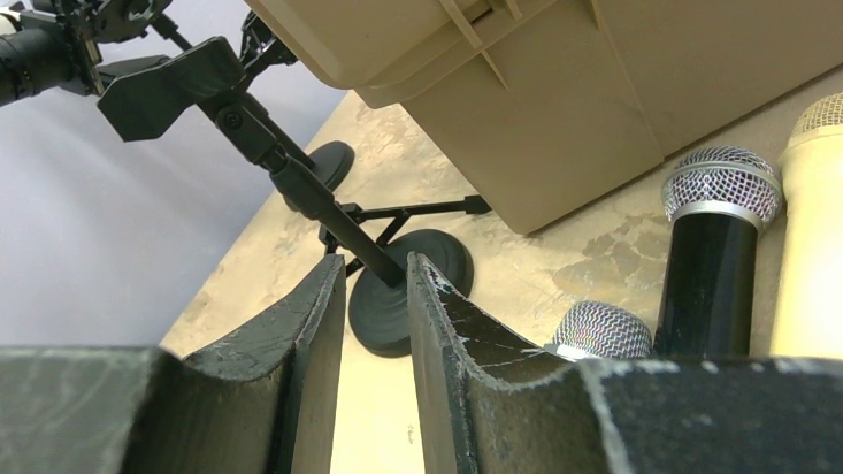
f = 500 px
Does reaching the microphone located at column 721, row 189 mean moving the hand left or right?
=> Right
